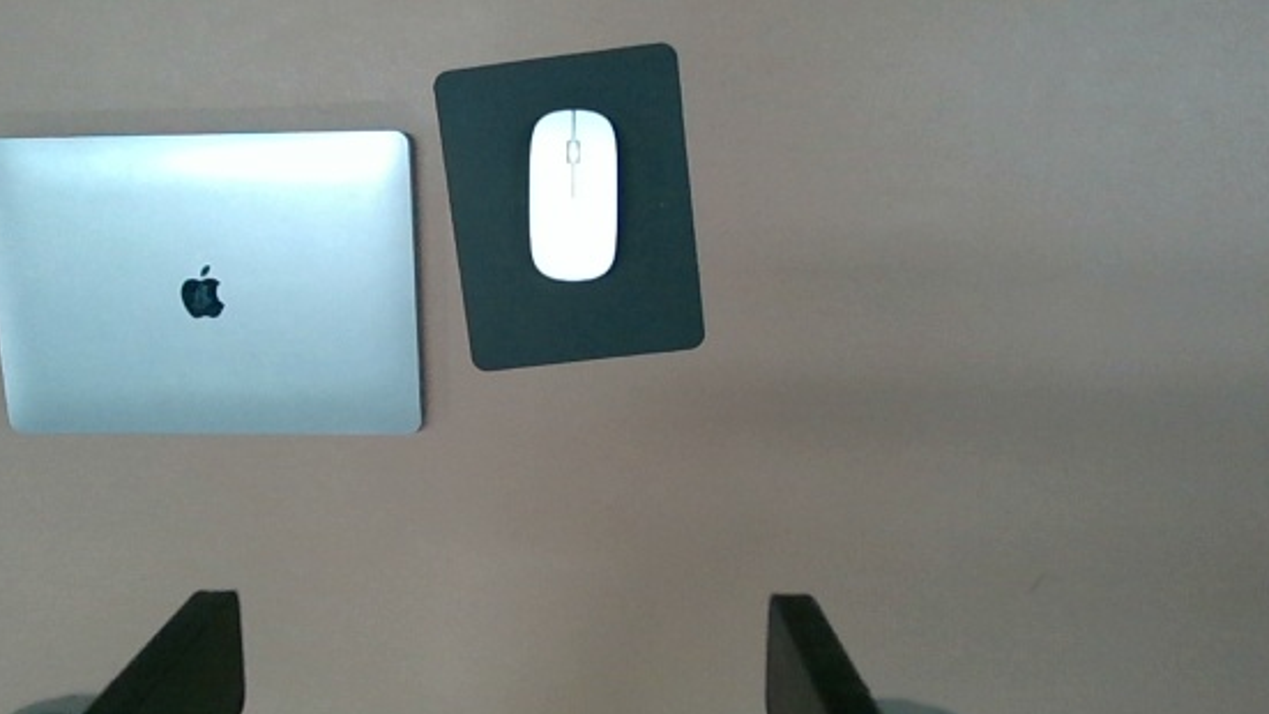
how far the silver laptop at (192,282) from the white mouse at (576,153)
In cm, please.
28.3 cm

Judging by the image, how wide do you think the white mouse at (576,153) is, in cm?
5.8 cm

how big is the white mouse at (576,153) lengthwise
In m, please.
0.113 m

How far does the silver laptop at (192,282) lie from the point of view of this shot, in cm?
62.3 cm

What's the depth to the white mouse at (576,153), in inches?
23.1 in

